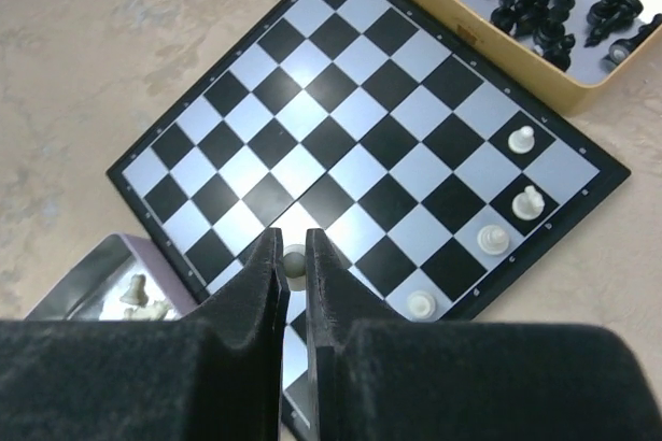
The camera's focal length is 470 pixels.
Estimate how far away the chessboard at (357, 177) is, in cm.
36.3
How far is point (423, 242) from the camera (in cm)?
31.8
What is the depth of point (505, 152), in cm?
31.7
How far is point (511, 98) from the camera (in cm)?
32.3
